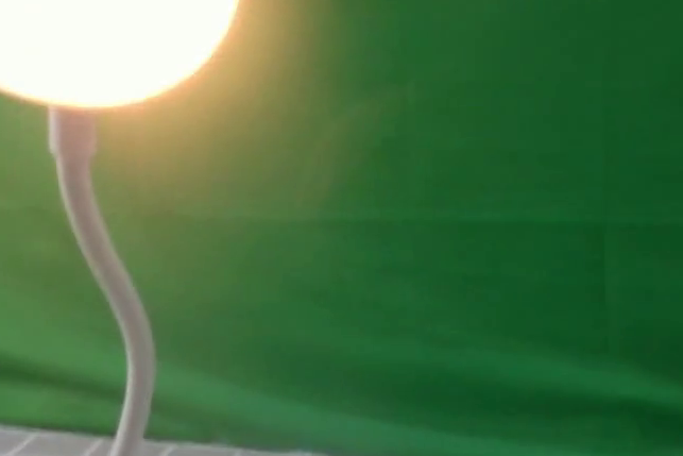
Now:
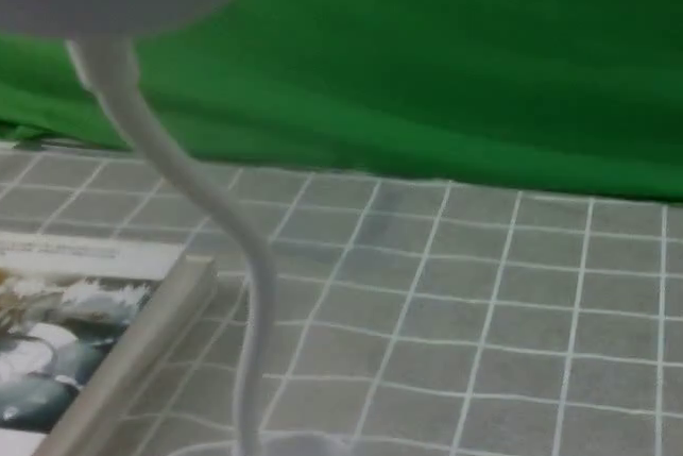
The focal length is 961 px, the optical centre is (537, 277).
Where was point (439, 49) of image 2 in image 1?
[310, 331]
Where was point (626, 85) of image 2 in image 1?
[475, 367]
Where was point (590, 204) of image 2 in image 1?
out of view
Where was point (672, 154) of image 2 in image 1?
[516, 432]
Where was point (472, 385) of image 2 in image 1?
out of view
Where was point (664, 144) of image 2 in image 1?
[509, 422]
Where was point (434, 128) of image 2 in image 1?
[298, 404]
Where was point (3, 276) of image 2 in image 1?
out of view
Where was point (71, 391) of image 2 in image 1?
out of view
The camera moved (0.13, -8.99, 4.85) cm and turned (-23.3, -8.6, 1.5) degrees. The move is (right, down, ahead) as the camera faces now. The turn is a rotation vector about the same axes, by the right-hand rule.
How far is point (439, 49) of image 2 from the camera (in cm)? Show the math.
Same point in image 1: (310, 331)
Lens distortion: small
With the camera's turn undone = (310, 331) rotated by (23.3, 8.6, -1.5) degrees = (447, -67)
Shift in y = -67 − 49 = -116 px
Pixels from centre = -67 − 277 = -344 px
Depth = (focal length × move down − pixels from centre × move ahead) / shift = (961 × (-8.99) − (-344) × 4.85) / (-116) = (-8639.39 − (-1668.4)) / (-116) = -6970.99 / (-116) = 60.1 cm
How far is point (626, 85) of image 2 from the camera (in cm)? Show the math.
Same point in image 1: (475, 367)
Lens distortion: small
With the camera's turn undone = (475, 367) rotated by (23.3, 8.6, -1.5) degrees = (619, -36)
Shift in y = -36 − 85 = -121 px
Pixels from centre = -36 − 277 = -313 px
Depth = (focal length × move down − pixels from centre × move ahead) / shift = (961 × (-8.99) − (-313) × 4.85) / (-121) = (-8639.39 − (-1518.05)) / (-121) = -7121.34 / (-121) = 58.9 cm
